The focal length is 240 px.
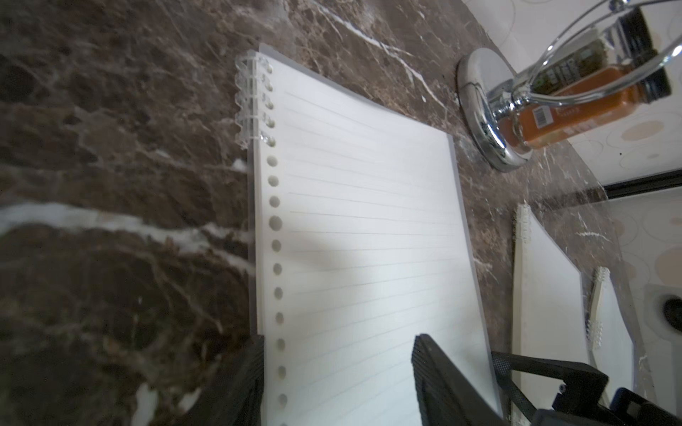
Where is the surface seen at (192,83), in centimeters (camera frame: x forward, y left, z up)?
(11.4, 7.0, 5.8)

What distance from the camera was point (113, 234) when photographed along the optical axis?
0.289 feet

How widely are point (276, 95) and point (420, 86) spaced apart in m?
0.155

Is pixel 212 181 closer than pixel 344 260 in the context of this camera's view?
Yes

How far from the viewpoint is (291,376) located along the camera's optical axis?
4.31 inches

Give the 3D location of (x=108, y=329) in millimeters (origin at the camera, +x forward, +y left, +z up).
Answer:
(82, 79, -38)

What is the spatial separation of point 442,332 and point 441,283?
32 mm

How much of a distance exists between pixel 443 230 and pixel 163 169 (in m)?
0.191

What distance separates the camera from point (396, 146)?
7.37 inches

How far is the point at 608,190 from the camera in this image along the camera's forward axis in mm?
686

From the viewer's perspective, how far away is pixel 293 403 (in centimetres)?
10.7

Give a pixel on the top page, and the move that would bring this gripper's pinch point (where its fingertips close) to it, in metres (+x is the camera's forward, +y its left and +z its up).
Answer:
(368, 221), offset (0.059, -0.020, 0.045)

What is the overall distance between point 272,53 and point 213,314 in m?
0.136

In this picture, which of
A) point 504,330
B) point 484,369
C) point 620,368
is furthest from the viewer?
point 620,368

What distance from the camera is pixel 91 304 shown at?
3.20 inches

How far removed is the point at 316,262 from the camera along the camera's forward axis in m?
0.128

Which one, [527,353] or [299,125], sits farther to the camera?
[527,353]

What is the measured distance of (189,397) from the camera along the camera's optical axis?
9.0cm
